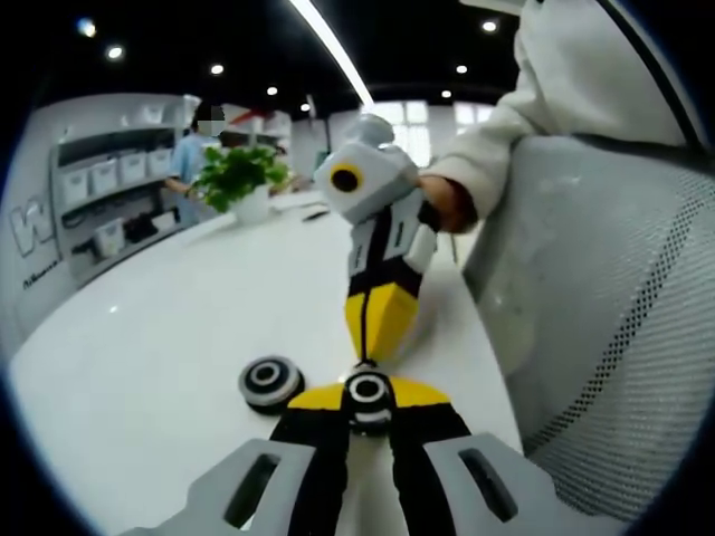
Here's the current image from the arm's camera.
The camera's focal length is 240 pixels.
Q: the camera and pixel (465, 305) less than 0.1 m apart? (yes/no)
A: No.
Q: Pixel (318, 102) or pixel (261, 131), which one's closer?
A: pixel (261, 131)
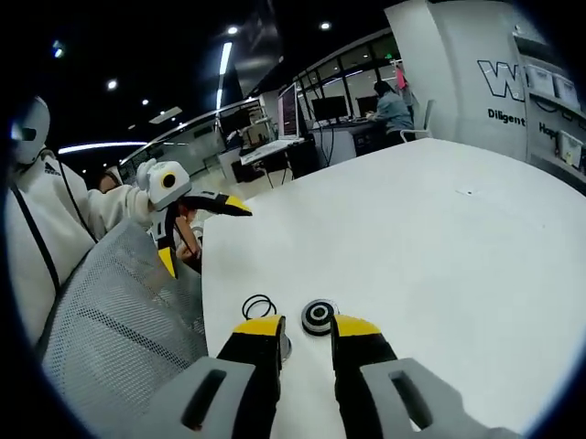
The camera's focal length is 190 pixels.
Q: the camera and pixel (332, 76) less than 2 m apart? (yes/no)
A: No.
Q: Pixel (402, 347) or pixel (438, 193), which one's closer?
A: pixel (402, 347)
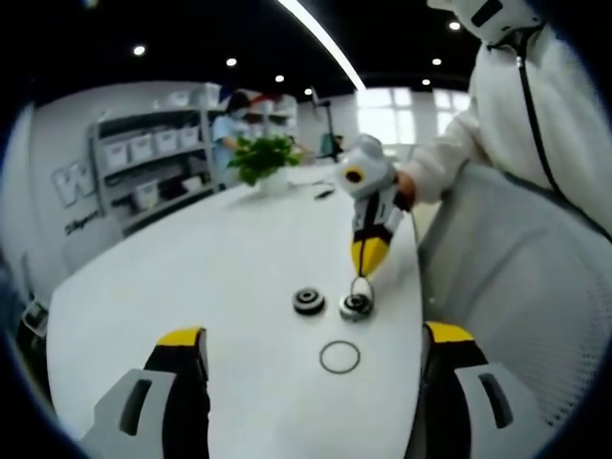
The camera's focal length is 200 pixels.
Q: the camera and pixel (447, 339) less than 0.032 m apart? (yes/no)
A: No.
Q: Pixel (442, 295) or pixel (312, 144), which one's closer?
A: pixel (442, 295)
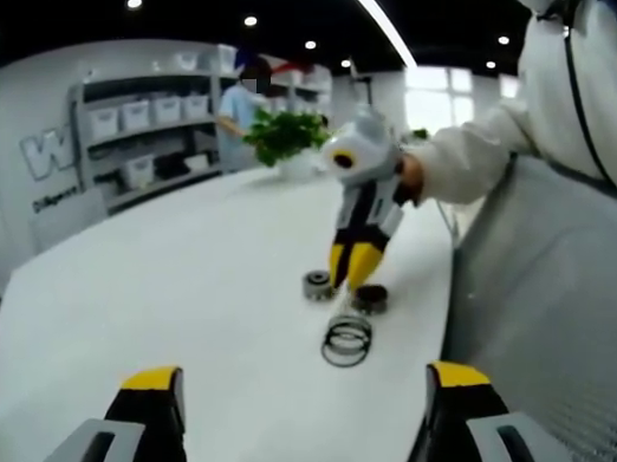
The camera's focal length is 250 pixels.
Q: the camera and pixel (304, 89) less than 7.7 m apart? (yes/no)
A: Yes.
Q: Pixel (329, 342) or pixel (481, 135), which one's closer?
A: pixel (329, 342)
